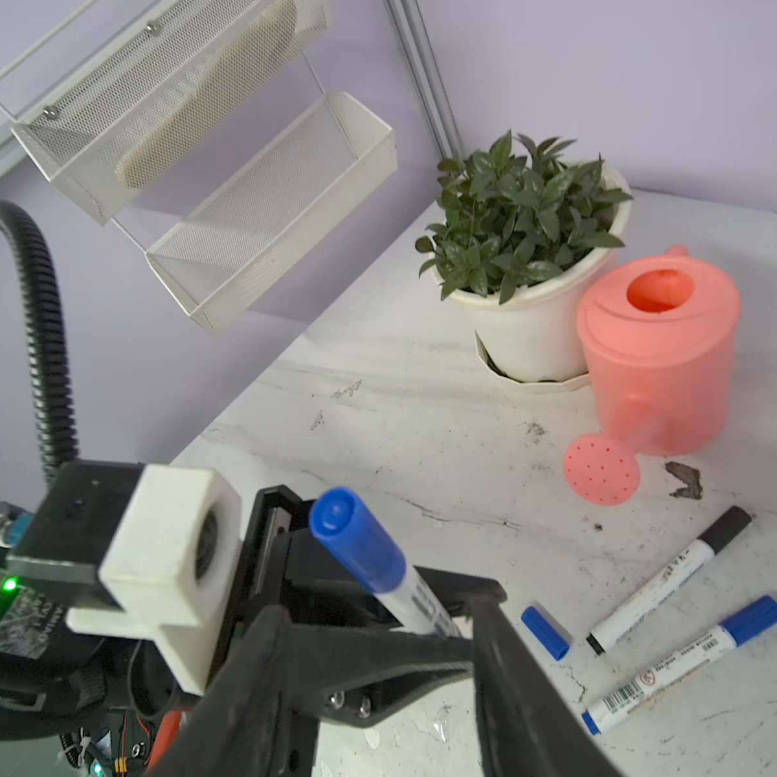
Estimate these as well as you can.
<question>Does the blue cap at pixel (349, 529) fail to be nearer the camera than the potted plant?</question>
<answer>no</answer>
<question>A tool is carried from the black cap at pixel (728, 524) straight over to the blue cap at pixel (349, 529). Does it head right or left in the picture?</question>
<answer>left</answer>
<question>Project the centers of the blue cap at pixel (349, 529) and the black cap at pixel (728, 524) onto the image's horizontal axis. Which end of the resulting interval, left or right, comes from the black cap at pixel (728, 524)?</question>
<answer>right</answer>
<question>To come at the potted plant from its side facing the gripper, should you approach it from its right or left, in the camera's view?</question>
<answer>left</answer>
<question>In 'the blue cap at pixel (349, 529) is ___ the camera than the potted plant', which phrase, farther from or closer to, would make the sentence wrong?</question>
<answer>farther from</answer>
<question>If the potted plant must end up exactly halfway across the photo, which way does it travel, right or left?</question>
<answer>left</answer>
